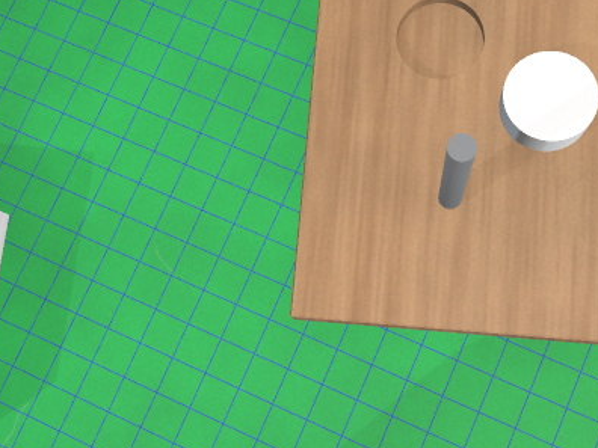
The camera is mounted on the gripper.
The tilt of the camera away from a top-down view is 12°.
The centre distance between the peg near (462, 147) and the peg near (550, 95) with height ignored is 3.5 cm.
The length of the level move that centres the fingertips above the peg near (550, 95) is 10.3 cm.
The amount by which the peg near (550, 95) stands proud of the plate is 1.0 cm.
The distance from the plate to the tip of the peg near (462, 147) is 5.1 cm.
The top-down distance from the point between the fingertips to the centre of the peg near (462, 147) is 7.3 cm.
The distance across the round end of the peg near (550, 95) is 2.4 cm.
